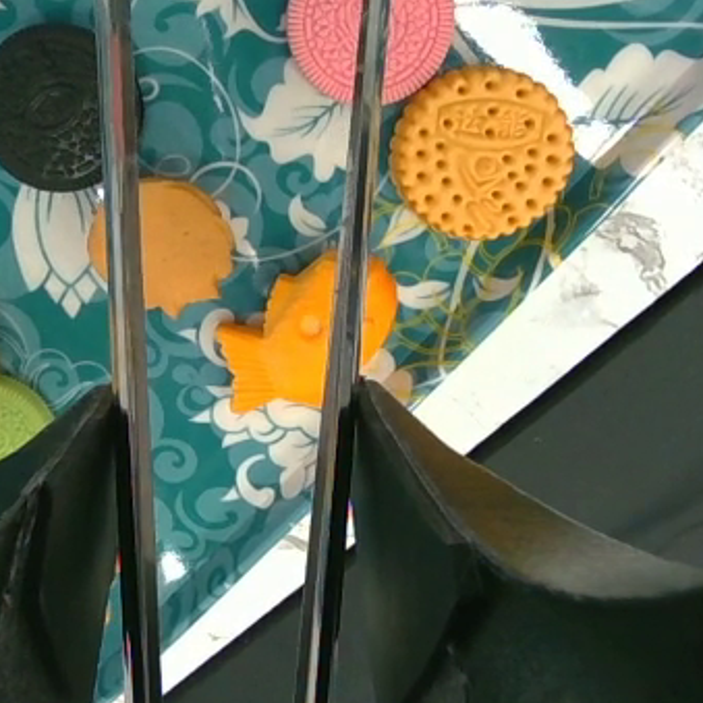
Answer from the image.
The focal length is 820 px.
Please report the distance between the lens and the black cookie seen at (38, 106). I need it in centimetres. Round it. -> Around 22 cm.
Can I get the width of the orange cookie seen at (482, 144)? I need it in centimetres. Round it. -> 5 cm or so.
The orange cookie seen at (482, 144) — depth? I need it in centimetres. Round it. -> 22 cm.
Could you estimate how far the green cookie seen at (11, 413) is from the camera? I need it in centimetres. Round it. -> Depth: 26 cm.
